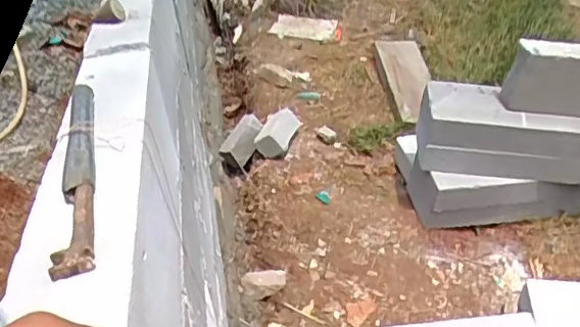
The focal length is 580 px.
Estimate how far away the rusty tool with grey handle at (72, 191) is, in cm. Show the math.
Endpoints: (75, 84), (74, 275)
True size ≈ 19.1 cm
Apparent size = √((75 − 74)² + (275 − 84)²) = 191 px
Distance from the camera = focal length × true size ÷ apparent size = 580 × 19.1 ÷ 191 = 58.0 cm
